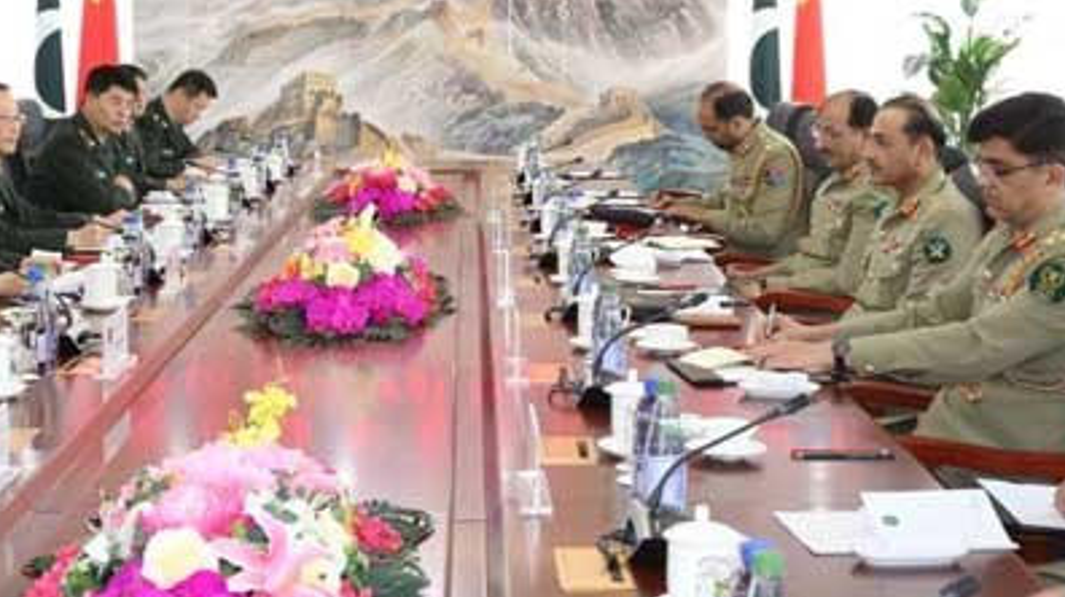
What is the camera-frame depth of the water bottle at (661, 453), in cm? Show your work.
Edge pixels: (657, 378), (657, 510)
True size parallel to the image plane ≈ 17.2 cm
Size in the image = 510 - 378 = 132 px
Focal length ≈ 1700 px
Distance from the camera = focal length * true size / size in the image = 1700 * 17.2 / 132 = 221.5 cm
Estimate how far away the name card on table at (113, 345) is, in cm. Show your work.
Edge pixels: (119, 302), (115, 379)
True size parallel to the image plane ≈ 14.0 cm
Size in the image = sqrt((119 - 115)^2 + (379 - 302)^2) = 77 px
Distance from the camera = focal length * true size / size in the image = 1700 * 14.0 / 77 = 309.1 cm
